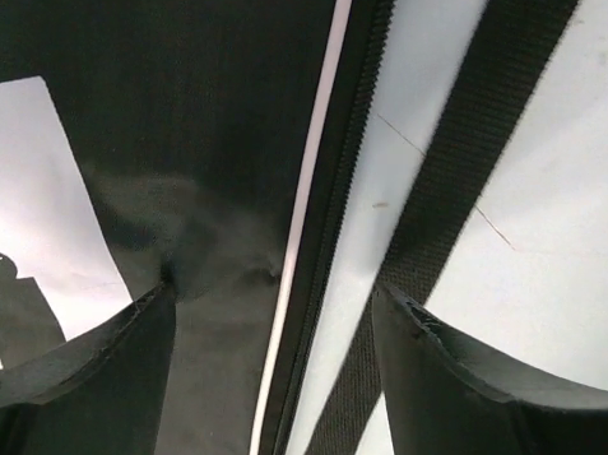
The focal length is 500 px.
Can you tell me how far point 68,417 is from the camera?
0.241 feet

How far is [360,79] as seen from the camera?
0.126m

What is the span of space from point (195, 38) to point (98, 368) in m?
0.075

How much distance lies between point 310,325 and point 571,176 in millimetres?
93

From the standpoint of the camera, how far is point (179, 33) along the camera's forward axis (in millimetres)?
114

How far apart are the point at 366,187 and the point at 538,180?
52mm

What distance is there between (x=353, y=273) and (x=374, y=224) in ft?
0.062

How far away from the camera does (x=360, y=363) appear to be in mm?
186

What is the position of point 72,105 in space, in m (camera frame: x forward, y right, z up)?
(0.119, -0.057, 0.030)

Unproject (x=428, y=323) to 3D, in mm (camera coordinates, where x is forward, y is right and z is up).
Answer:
(114, 28, -21)

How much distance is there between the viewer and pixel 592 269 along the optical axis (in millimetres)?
173

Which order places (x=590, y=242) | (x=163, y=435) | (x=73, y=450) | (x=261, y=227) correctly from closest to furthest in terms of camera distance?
(x=73, y=450) < (x=261, y=227) < (x=590, y=242) < (x=163, y=435)

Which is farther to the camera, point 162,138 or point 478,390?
point 162,138

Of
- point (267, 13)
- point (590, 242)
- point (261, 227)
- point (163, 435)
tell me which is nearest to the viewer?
point (267, 13)

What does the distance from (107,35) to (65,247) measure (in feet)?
0.202

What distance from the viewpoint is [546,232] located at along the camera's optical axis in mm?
162

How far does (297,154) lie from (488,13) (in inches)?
2.27

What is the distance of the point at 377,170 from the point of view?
14.4 centimetres

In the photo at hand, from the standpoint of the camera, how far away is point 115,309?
6.02 inches

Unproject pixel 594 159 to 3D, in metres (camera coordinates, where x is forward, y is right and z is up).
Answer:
(0.150, 0.084, 0.020)

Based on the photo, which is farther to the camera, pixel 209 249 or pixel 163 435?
pixel 163 435

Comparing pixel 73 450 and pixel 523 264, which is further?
pixel 523 264

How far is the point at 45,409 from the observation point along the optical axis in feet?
0.217
